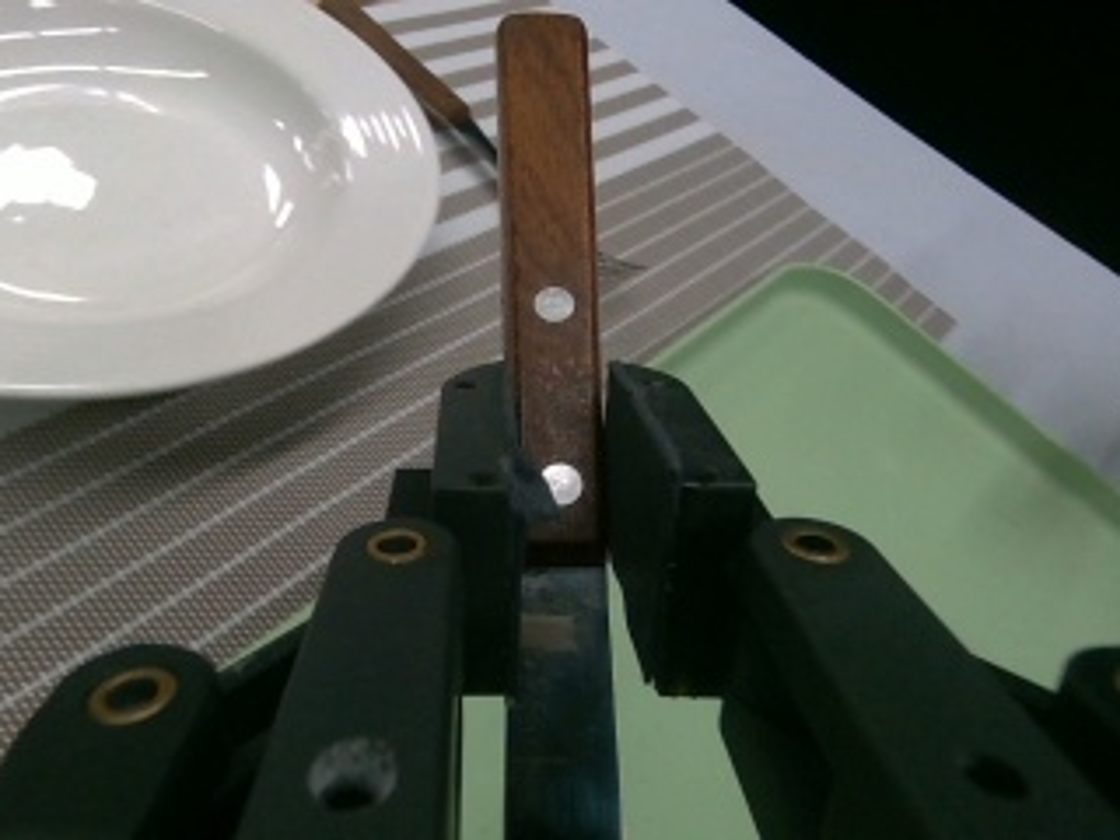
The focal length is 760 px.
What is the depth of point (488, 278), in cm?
28.5
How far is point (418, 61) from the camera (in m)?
0.334
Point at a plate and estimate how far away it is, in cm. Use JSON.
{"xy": [85, 197], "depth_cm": 24.0}
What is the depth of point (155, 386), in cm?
17.6
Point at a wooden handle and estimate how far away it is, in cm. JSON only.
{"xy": [547, 236], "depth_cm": 10.1}
